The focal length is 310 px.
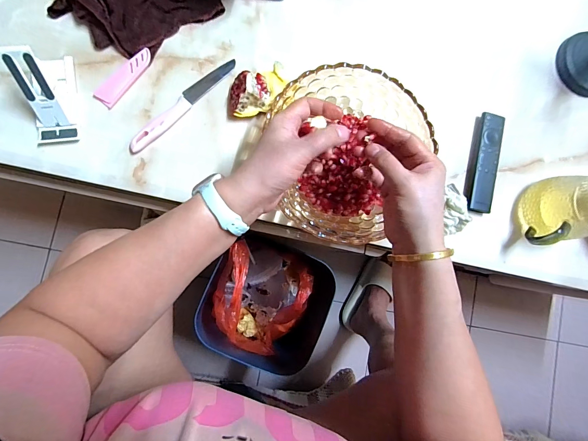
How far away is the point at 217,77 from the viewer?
0.45m

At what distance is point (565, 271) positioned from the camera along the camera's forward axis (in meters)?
0.51

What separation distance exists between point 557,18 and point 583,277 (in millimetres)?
438

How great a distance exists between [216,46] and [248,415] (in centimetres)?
47.4

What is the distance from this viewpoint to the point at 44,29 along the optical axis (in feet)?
1.39

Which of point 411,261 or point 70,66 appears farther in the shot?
point 70,66

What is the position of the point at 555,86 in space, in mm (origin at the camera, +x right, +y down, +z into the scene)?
(441, -225, 514)

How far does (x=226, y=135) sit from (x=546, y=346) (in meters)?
1.19

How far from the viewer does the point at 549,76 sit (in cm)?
51.0

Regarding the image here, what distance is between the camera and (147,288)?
0.938 ft

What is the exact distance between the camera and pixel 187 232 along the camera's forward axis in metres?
0.29

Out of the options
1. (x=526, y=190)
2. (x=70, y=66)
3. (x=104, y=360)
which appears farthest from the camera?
(x=526, y=190)

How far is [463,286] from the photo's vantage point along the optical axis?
0.94 metres

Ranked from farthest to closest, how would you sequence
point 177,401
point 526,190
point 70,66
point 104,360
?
point 526,190, point 70,66, point 104,360, point 177,401

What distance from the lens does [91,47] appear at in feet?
1.42

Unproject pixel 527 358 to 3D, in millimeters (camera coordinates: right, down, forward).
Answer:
(779, 459, 1019)

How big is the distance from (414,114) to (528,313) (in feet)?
3.16

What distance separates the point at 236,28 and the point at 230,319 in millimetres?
452

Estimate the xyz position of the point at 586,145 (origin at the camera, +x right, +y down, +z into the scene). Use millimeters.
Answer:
(494, -126, 515)

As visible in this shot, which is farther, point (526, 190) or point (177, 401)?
point (526, 190)

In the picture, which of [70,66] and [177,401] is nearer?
[177,401]

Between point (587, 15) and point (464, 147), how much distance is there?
0.33 meters

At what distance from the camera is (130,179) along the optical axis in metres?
0.42
